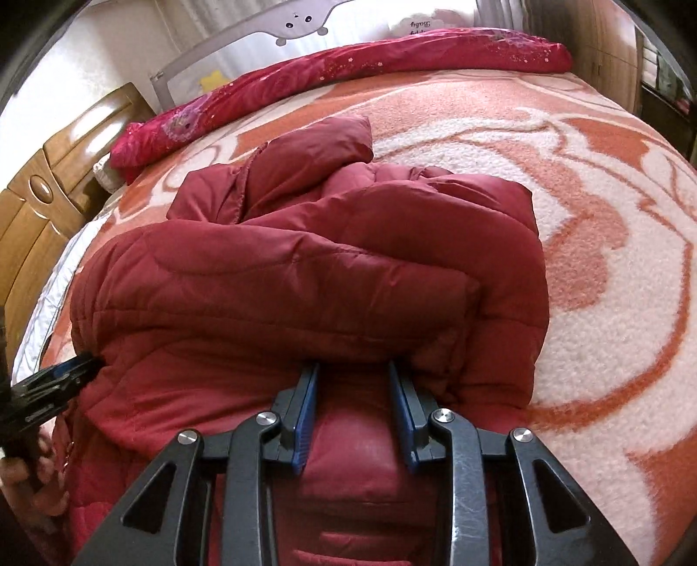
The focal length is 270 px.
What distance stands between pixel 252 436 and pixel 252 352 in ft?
0.171

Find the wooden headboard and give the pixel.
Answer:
(47, 173)

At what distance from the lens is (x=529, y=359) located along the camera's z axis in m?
0.091

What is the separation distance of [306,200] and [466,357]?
6.43 inches

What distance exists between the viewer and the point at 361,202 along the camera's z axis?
0.109 meters

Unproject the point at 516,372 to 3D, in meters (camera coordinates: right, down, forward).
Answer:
(0.066, 0.029, 0.091)

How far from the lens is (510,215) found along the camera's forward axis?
104mm

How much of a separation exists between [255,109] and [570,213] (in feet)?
2.723

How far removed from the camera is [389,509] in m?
0.072

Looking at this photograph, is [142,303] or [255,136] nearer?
[142,303]

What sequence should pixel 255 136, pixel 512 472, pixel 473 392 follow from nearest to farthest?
pixel 512 472
pixel 473 392
pixel 255 136

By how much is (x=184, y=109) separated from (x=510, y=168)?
1.067 m

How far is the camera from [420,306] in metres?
0.095

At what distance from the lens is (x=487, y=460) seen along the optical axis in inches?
2.50

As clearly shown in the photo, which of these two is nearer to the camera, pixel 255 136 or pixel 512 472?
pixel 512 472

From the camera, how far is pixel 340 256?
102 millimetres

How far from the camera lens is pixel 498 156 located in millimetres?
222

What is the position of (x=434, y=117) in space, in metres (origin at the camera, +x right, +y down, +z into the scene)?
(0.113, -0.253, 0.299)
